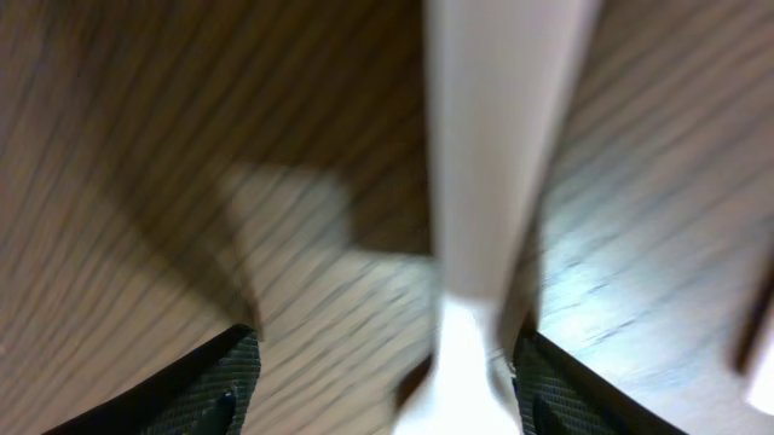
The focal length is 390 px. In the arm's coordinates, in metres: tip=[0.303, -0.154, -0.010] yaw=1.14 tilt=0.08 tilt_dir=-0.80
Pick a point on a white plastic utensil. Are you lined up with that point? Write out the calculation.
White plastic utensil: at (506, 44)
Where the gripper would land: (383, 346)
Gap right in the image ≈ 0.019 m
Gap up in the image ≈ 0.071 m
Image right, in the arm's axes = (cos(yaw), sin(yaw)) = (cos(1.14), sin(1.14)) = (0.418, 0.909)
Image up, in the arm's axes = (-sin(yaw), cos(yaw)) = (-0.909, 0.418)
Move = gap right · image right + gap up · image up = 0.019 · (0.418, 0.909) + 0.071 · (-0.909, 0.418) = (-0.057, 0.047) m
New position = tip + move = (0.303, -0.154) + (-0.057, 0.047) = (0.246, -0.107) m
Length of the move = √((-0.057)² + 0.047²) = 0.074 m
Lined up (within 0.02 m)? 0.074 ≥ 0.02, so no
